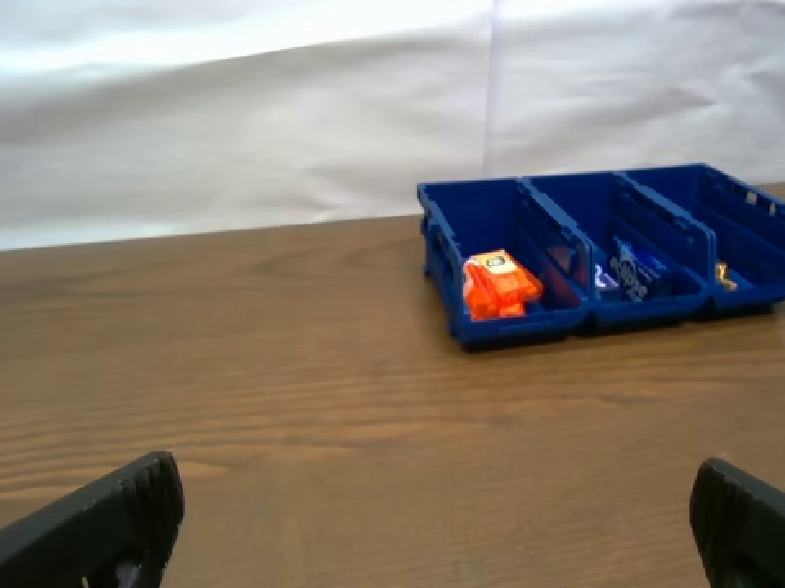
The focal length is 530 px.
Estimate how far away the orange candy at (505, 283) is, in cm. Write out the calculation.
Real size ≈ 5.8 cm
Endpoints: (464, 287), (539, 280)
Size in pixels = √((539 - 464)² + (287 - 280)²) = 75 px
Depth = focal length · real size / size in pixels = 530 · 5.8 / 75 = 41.0 cm
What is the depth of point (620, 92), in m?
0.589
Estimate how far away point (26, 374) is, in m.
0.383
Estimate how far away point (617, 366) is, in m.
0.386
